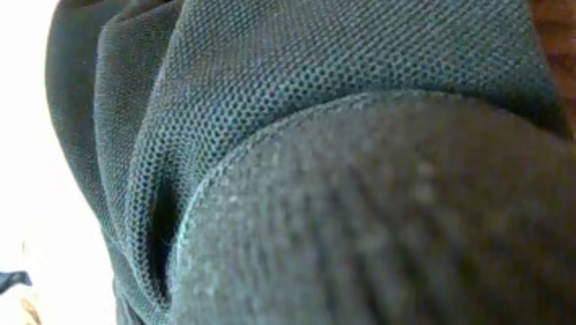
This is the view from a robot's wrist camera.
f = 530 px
Is the distance from the camera to the surface at (128, 95) greater than the distance to the surface at (190, 160)? Write 1 for yes and 0 for no.
Answer:
1
Which has more distance from the camera: the surface at (563, 12) or the surface at (54, 169)?
Answer:
surface at (54, 169)
Compute the depth of the surface at (49, 291) in camera coordinates. Use cm. Number only.
Answer:
61.0
Along the viewing direction, how far away is the surface at (307, 46)? Use cm. Number only.
Answer:
8.0
What depth would a depth sensor at the camera report for the surface at (205, 30)? Use cm. Number only.
Answer:
9.1
How far off is the surface at (307, 46) from the surface at (205, 30)? Use cm. Number only.
Answer:
2.1
